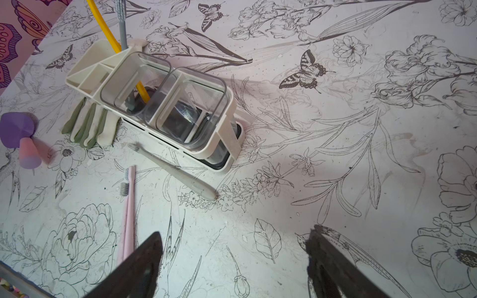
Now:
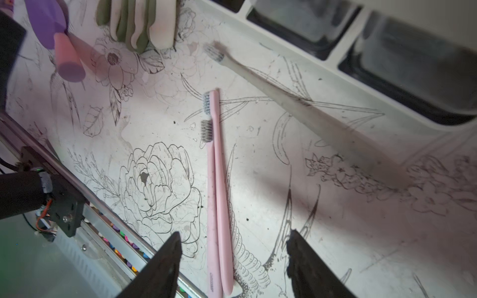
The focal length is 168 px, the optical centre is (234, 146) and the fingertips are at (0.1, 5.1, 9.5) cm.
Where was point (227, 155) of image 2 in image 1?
[137, 203]
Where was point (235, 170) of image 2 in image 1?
[141, 211]
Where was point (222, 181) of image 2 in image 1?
[131, 220]
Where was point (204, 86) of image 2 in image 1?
[127, 164]
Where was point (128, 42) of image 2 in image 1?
[81, 143]
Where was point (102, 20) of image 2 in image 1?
[66, 131]
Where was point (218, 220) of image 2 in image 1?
[125, 248]
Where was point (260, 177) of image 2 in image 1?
[155, 212]
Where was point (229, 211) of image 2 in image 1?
[135, 242]
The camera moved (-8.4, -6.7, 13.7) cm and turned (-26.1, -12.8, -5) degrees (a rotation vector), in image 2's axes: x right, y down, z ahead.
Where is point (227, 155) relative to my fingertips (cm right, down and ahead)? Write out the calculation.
In image 1: (137, 203)
Lens distortion: small
Corrected for the turn = (137, 203) rotated by (26.1, 12.8, 5) degrees = (184, 117)
Shift in x = 184 - 227 = -43 px
Pixels from centre = 184 - 234 = -50 px
Depth = (focal length × move right - pixels from centre × move ahead) / shift = (168 × (-8.4) - (-50) × 13.7) / (-43) = (-1411.2 - (-685)) / (-43) = -726.2 / (-43) = 16.9 cm
Right of the camera = (x - centre x) × depth / focal length = (227 - 234) × 16.9 / 168 = -0.7 cm
Down from the camera = (y - centre y) × depth / focal length = (155 - 146) × 16.9 / 168 = 0.9 cm
From the fingertips = (right, down, depth) - fingertips = (-0.7, 0.9, 16.9) - (0.1, 5.1, 9.5) = (-0.8, -4.2, 7.4) cm
Would closing now pinch that exact spot? no
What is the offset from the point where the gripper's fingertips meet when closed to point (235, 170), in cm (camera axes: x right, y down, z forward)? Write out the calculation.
In image 1: (141, 211)
Lens distortion: small
Corrected for the turn = (141, 211) rotated by (26.1, 12.8, 5) degrees = (188, 124)
Shift in x = 188 - 235 = -47 px
Pixels from centre = 188 - 234 = -46 px
Depth = (focal length × move right - pixels from centre × move ahead) / shift = (168 × (-8.4) - (-46) × 13.7) / (-47) = (-1411.2 - (-630.2)) / (-47) = -781 / (-47) = 16.6 cm
Right of the camera ≈ 0.1 cm
Down from the camera ≈ 2.2 cm
From the fingertips = (right, down, depth) - fingertips = (0.1, 2.2, 16.6) - (0.1, 5.1, 9.5) = (0.0, -2.9, 7.1) cm
Would closing now pinch that exact spot? no
